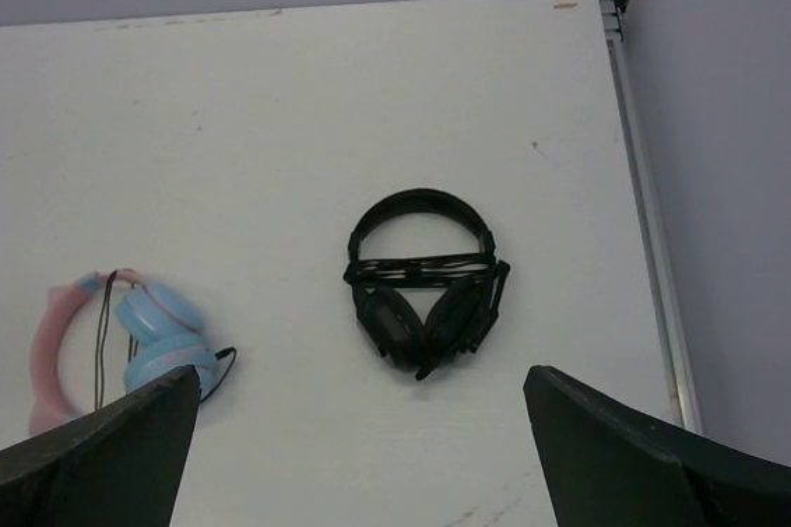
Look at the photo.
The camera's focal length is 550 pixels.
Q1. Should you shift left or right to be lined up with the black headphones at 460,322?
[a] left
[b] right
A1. [b]

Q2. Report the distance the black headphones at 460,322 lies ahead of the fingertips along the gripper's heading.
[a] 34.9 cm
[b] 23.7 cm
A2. [b]

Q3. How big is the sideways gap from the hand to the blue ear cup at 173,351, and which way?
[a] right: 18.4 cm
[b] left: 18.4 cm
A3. [b]

